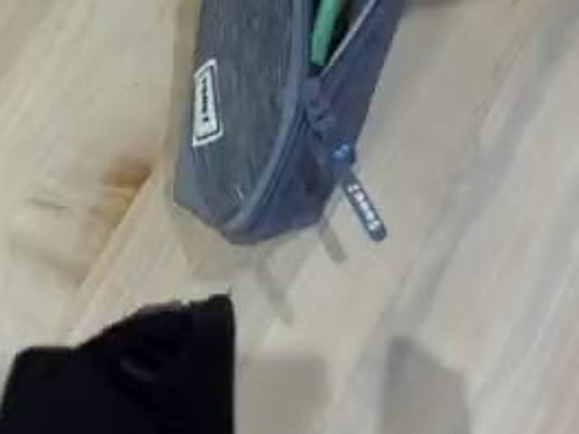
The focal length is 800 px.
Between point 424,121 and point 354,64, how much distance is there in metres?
0.102

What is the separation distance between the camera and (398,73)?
0.441 meters

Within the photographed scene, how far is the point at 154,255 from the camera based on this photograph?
39.7cm

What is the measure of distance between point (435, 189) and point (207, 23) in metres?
0.148

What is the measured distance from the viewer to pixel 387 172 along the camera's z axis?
42.7cm

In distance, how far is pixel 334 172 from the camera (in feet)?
1.185

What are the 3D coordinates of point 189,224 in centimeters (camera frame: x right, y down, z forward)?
(-5.1, 0.4, 40.3)

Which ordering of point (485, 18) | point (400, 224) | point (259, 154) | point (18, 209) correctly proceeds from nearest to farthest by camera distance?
1. point (259, 154)
2. point (18, 209)
3. point (400, 224)
4. point (485, 18)

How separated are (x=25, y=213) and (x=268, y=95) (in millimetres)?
143

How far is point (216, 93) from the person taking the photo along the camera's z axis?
0.364 m

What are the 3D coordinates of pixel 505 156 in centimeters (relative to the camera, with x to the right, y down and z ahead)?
(11.5, -3.2, 44.0)

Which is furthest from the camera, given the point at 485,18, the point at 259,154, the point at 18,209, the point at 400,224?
the point at 485,18

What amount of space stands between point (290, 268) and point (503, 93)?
154mm

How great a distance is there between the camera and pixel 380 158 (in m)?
0.428

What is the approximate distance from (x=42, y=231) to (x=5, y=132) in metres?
0.055

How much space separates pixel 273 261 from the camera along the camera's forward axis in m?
0.406

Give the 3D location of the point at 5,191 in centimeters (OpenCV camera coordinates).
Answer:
(-14.2, -1.3, 39.2)

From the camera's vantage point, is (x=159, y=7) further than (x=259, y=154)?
Yes

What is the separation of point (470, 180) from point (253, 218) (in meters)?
0.136

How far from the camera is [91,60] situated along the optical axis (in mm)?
415

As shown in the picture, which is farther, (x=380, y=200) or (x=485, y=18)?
(x=485, y=18)

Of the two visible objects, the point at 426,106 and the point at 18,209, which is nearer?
the point at 18,209

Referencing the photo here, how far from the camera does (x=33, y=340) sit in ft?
1.242
